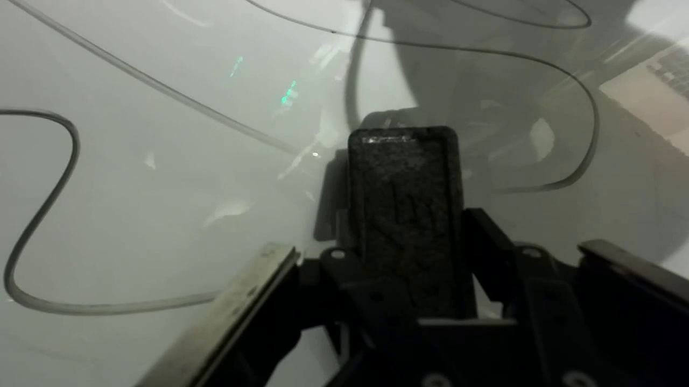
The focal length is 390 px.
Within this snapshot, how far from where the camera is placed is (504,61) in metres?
0.256

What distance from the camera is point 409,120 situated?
9.02 inches

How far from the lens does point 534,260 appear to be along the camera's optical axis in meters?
0.120

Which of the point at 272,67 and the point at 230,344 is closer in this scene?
the point at 230,344

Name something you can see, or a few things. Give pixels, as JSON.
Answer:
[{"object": "dark oblong block", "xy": [406, 177]}]

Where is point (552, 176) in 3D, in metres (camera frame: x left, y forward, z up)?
(-0.123, 0.232, 0.010)

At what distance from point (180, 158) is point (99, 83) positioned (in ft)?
0.187

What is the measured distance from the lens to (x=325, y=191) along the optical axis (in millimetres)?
203

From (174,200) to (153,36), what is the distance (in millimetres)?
94

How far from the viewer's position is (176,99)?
20.5 centimetres

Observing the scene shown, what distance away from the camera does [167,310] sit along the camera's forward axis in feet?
0.558

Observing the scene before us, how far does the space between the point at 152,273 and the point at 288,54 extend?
137mm

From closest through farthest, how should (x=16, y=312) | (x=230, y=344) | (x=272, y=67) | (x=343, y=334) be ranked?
(x=230, y=344), (x=343, y=334), (x=16, y=312), (x=272, y=67)

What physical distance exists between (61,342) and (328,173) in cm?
13.6

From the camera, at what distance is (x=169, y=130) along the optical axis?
0.198 m

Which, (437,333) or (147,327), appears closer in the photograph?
(437,333)

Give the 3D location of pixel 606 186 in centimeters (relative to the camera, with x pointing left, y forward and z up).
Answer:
(-15.7, 23.6, 0.5)

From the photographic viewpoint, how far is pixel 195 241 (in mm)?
182
